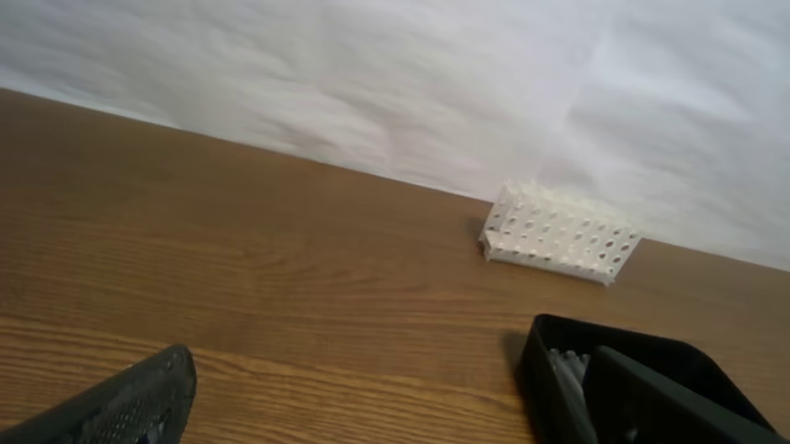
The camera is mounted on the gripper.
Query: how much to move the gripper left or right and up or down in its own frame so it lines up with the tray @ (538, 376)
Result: right: 11.2 centimeters, then down: 18.1 centimeters
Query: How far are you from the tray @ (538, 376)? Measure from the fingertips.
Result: 27.2 centimeters
